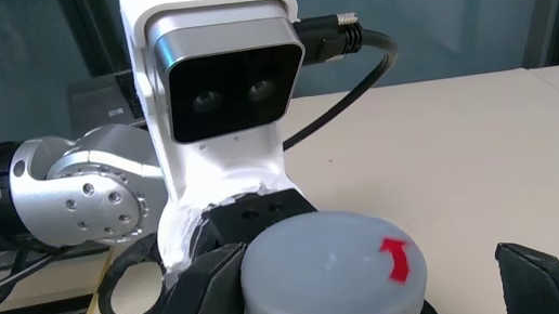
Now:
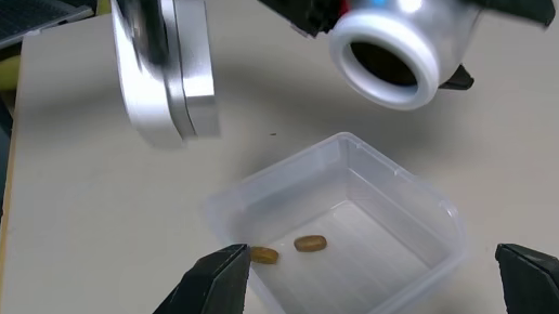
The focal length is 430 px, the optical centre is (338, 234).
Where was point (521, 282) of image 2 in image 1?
on the gripper
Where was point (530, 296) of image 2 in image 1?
on the gripper
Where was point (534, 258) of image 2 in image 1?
on the gripper
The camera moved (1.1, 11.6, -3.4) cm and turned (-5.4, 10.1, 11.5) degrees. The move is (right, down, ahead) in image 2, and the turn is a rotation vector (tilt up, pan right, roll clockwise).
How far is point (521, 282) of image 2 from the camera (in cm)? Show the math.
Match in image 1: it moves with the camera, so can't triangulate
Depth: about 10.9 cm
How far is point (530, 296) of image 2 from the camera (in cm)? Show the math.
Match in image 1: it moves with the camera, so can't triangulate
Depth: about 10.4 cm
